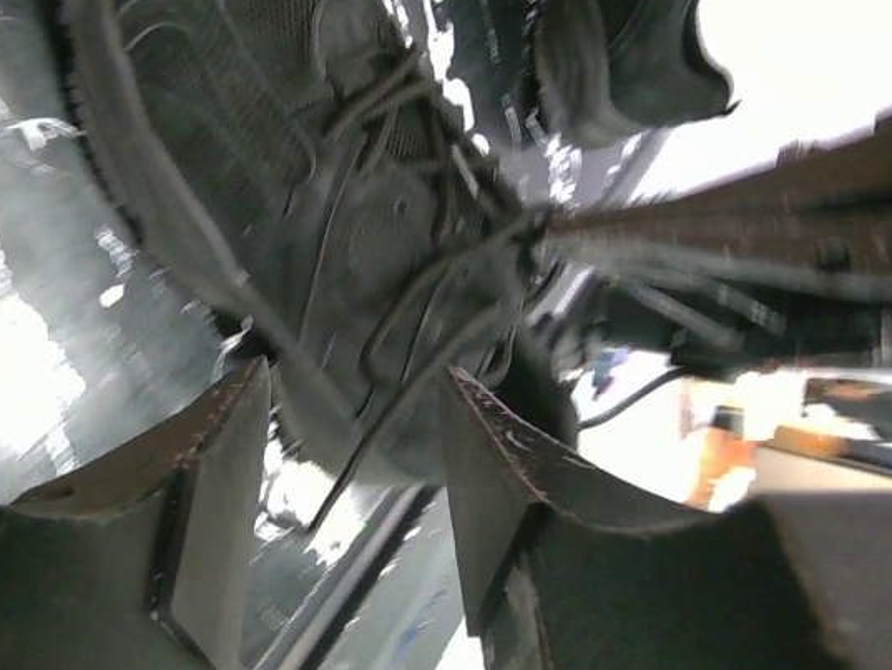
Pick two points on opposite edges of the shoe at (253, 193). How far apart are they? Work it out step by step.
Physical size ≈ 10.9 cm
Opposite edges: (158, 259), (427, 74)
Size in pixels = √((427 − 158)² + (259 − 74)²) = 326 px
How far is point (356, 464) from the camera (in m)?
0.266
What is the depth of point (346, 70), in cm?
19.1
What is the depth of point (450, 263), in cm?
20.9
